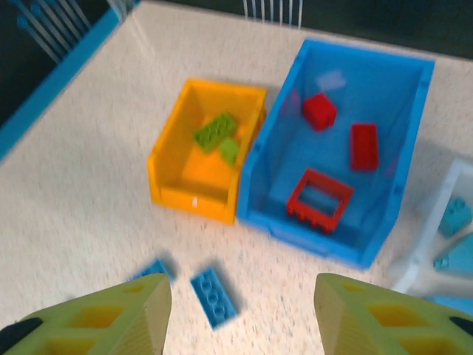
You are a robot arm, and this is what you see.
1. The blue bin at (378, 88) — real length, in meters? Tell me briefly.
Around 0.248 m long.
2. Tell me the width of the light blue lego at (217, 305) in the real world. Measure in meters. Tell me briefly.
Something like 0.033 m.
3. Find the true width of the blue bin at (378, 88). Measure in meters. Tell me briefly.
0.150 m wide.
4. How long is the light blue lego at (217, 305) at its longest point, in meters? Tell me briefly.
Approximately 0.061 m.
